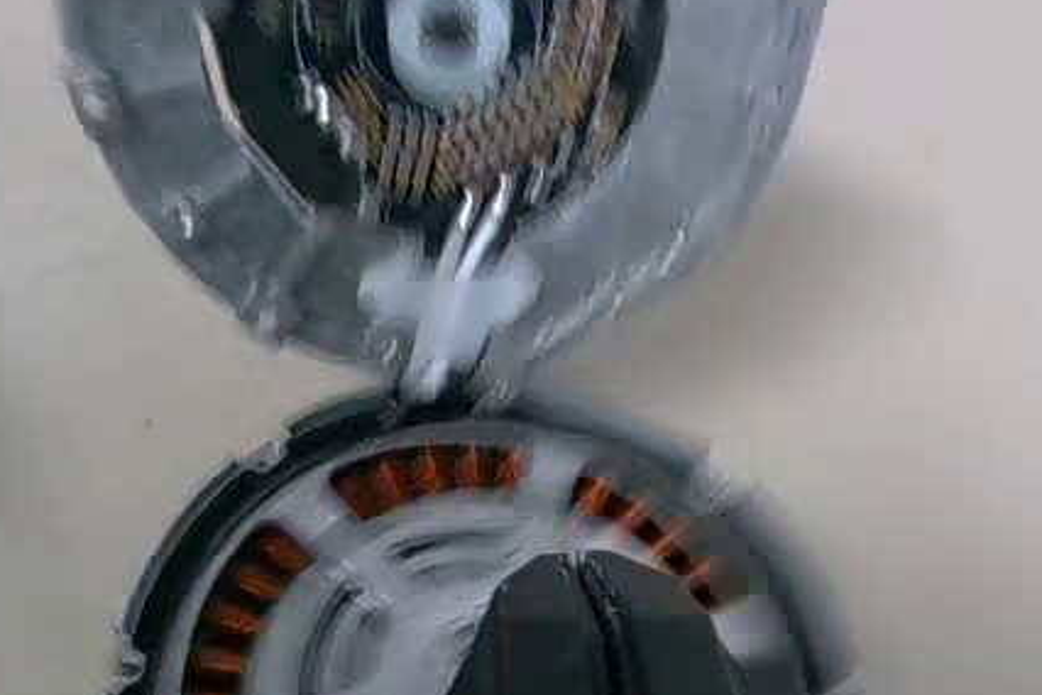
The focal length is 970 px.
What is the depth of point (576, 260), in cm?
13.1
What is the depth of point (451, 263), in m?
0.129
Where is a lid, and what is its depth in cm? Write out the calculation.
Location: (434, 128)
Edge pixels: (101, 144), (779, 144)
Apparent size = 779 − 101 = 678 px
Physical size ≈ 8.6 cm
Depth = focal length × physical size ÷ apparent size = 970 × 8.6 ÷ 678 = 12.3 cm
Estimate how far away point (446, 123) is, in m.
0.123
